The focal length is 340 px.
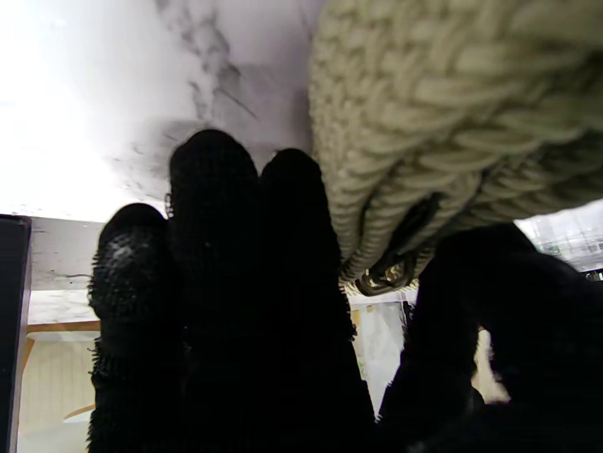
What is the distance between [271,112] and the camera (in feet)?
0.279

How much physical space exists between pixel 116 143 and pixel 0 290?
0.072 m

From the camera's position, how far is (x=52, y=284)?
0.760 feet

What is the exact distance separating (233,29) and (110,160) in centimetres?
5.7

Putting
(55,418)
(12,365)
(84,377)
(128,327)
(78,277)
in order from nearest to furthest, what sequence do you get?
(128,327), (12,365), (78,277), (55,418), (84,377)

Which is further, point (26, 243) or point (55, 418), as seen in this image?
point (55, 418)

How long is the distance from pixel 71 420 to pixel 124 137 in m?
0.580

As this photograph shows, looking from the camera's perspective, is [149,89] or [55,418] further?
[55,418]

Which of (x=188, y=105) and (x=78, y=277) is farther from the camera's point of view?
(x=78, y=277)

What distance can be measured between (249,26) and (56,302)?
0.321 metres

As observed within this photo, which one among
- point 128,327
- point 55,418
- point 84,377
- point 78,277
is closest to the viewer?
point 128,327

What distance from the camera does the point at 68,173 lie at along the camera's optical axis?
101mm

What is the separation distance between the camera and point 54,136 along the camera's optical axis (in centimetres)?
8.4

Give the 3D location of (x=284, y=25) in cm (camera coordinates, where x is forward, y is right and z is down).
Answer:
(6.2, -0.3, -3.6)

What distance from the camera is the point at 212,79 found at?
0.073 metres

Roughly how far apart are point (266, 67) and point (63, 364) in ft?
2.000

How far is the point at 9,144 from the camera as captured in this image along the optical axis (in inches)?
3.36

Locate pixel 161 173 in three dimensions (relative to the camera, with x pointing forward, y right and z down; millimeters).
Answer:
(108, -43, -16)

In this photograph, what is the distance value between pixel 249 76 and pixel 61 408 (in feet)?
1.990

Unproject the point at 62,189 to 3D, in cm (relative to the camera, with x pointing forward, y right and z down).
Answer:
(11.0, -7.5, -1.2)

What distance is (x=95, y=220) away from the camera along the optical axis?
5.40 inches

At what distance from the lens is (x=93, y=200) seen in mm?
120

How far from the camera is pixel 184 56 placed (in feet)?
0.217
